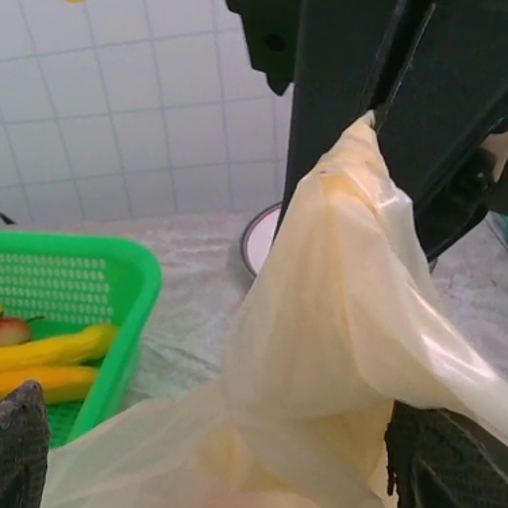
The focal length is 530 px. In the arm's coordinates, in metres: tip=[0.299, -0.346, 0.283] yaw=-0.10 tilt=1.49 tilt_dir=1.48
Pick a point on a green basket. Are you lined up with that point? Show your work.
Green basket: at (81, 280)
Spot straight below the gripper: (217, 410)
Offset right in the image ≈ -0.145 m
Offset up in the image ≈ 0.319 m
Image right, in the arm's axes = (cos(yaw), sin(yaw)) = (cos(-0.10), sin(-0.10)) = (0.995, -0.100)
Image up, in the arm's axes = (-sin(yaw), cos(yaw)) = (0.100, 0.995)
Move = offset right × image right + offset up × image up = -0.145 × (0.995, -0.100) + 0.319 × (0.100, 0.995) = (-0.112, 0.332) m
New position = tip + move = (0.299, -0.346) + (-0.112, 0.332) = (0.187, -0.014) m
Distance to move = √((-0.112)² + 0.332²) = 0.350 m
Lined up (within 0.02 m)? 0.350 ≥ 0.02, so no
